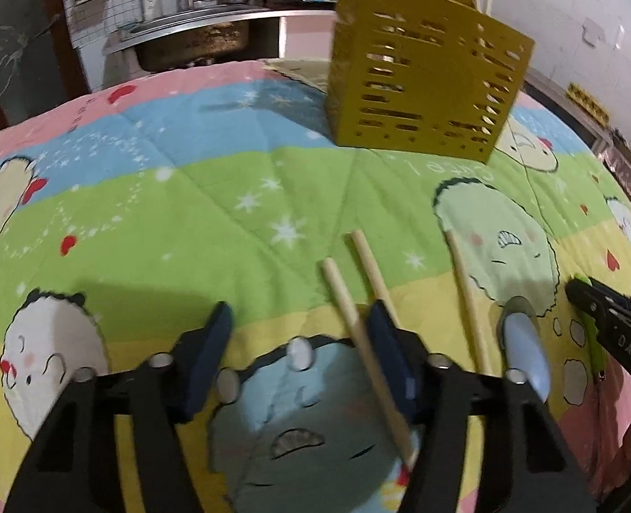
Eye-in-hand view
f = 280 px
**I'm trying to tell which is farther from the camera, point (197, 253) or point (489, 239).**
point (489, 239)

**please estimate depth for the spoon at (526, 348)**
11.4 cm

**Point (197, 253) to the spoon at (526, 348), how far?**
18.4 cm

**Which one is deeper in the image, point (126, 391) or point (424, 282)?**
point (424, 282)

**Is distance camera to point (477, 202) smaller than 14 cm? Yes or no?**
no

